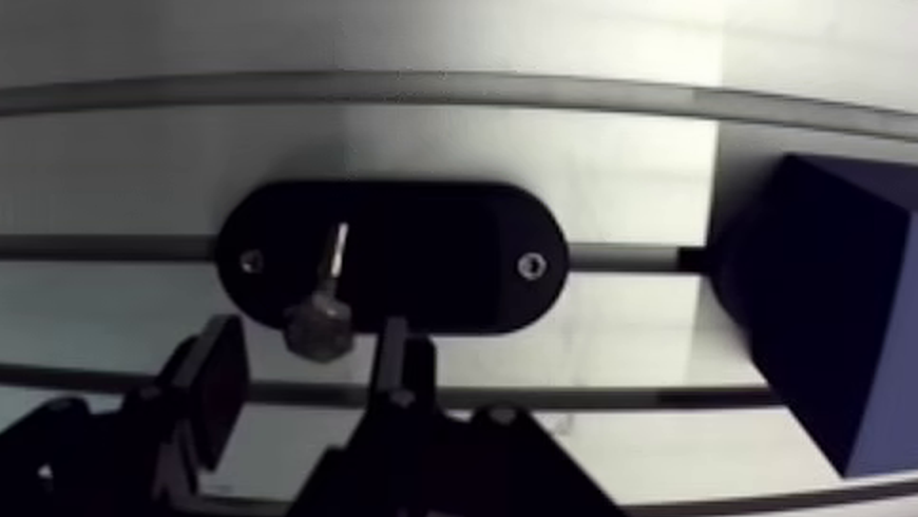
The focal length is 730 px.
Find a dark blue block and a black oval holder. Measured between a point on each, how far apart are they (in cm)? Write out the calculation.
Dark blue block: at (894, 306), depth ≈ 15.3 cm
Black oval holder: at (438, 259), depth ≈ 20.7 cm
Gap across the image ≈ 11.2 cm
Depth gap = 20.7 - 15.3 = 5.4 cm
Total distance = √(gap across the image² + depth gap²) = √(11.2² + 5.4²) = 12.4 cm
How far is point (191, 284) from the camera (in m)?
0.224
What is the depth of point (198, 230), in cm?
21.8
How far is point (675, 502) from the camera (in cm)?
26.3
